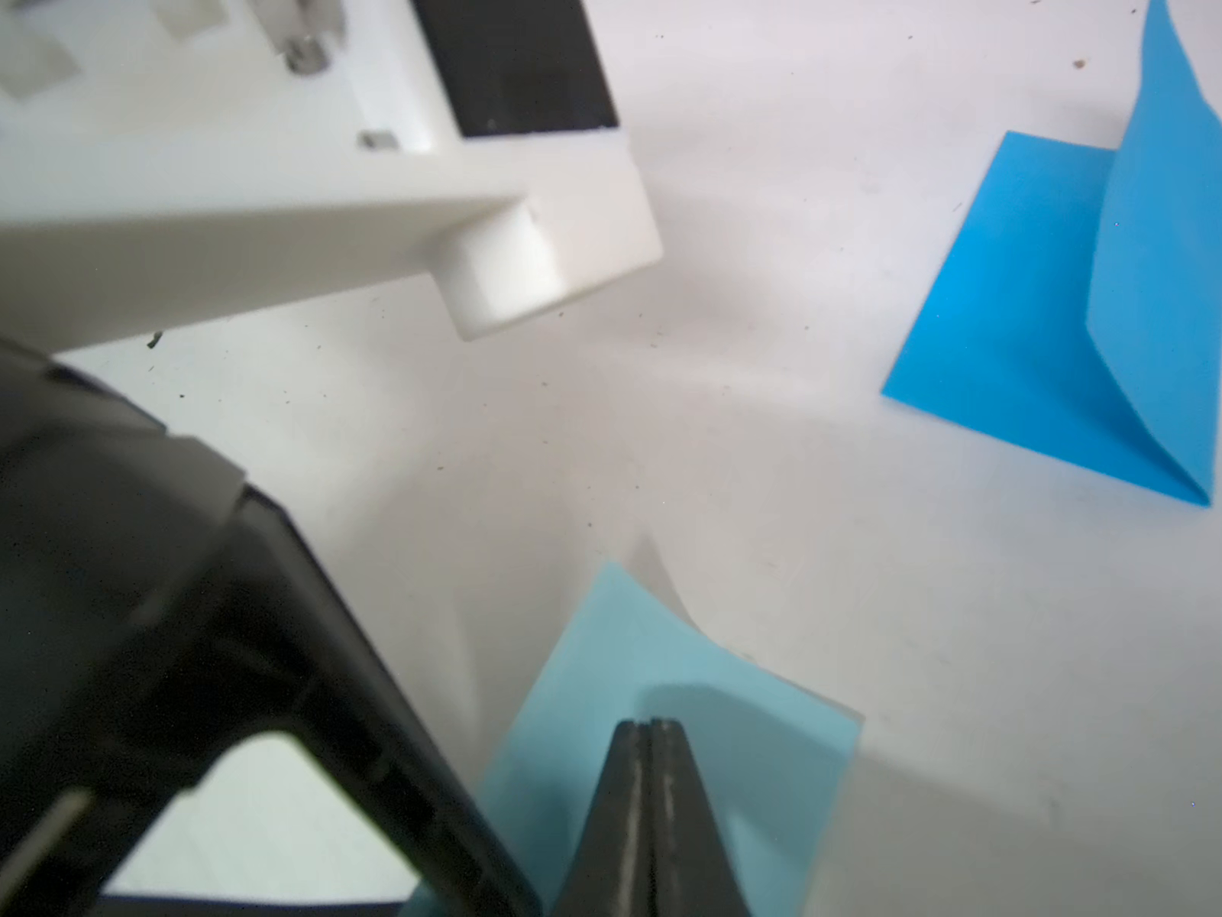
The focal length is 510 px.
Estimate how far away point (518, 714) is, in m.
0.11
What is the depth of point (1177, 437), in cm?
10.2
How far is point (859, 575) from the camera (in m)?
0.11
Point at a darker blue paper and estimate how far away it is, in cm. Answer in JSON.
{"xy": [1110, 322], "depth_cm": 9.2}
